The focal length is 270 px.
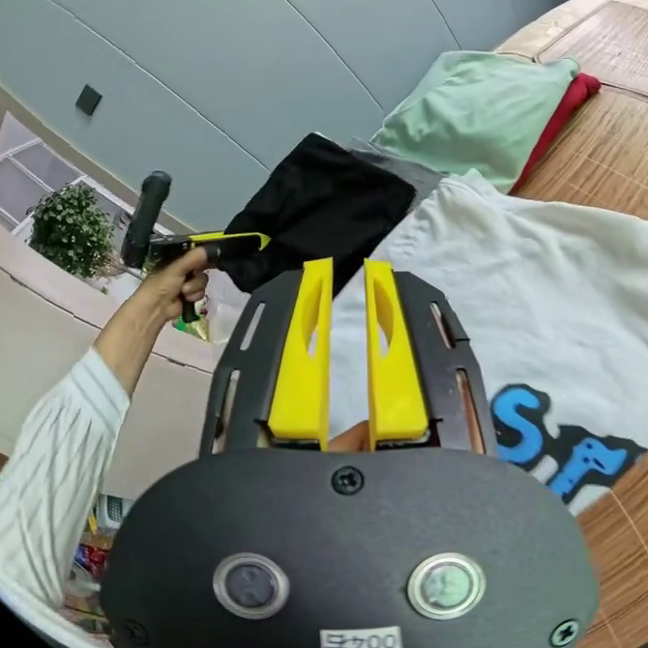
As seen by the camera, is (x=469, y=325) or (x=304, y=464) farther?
(x=469, y=325)

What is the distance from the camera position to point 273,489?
51mm

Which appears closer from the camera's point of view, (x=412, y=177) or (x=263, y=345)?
(x=263, y=345)

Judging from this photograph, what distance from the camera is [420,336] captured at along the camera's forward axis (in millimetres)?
81

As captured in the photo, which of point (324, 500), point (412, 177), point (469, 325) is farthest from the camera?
point (412, 177)

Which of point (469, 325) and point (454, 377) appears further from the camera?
point (469, 325)

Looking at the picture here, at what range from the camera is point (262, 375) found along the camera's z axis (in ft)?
0.254

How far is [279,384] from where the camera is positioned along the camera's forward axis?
7.6 centimetres

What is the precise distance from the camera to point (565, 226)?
16.3 centimetres

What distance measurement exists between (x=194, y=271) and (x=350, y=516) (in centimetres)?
34.3

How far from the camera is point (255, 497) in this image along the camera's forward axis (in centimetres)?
5.0

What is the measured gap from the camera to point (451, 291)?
0.224 m

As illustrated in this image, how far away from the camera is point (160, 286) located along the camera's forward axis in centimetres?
30.0

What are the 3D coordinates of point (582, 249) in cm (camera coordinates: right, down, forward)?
(20.9, -5.2, 14.9)

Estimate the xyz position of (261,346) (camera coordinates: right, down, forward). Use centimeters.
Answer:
(-1.9, 0.7, 8.4)

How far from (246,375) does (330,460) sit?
0.118 ft

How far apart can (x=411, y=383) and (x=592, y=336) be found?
17.7cm

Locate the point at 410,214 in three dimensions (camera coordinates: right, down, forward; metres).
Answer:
(0.098, -0.123, 0.278)

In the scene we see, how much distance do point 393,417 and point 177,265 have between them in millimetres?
326

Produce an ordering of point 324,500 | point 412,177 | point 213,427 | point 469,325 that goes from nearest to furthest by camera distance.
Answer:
point 324,500 → point 213,427 → point 469,325 → point 412,177

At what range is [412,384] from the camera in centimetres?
7.2

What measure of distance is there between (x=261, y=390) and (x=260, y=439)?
1.4cm

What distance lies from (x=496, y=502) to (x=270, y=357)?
69 mm
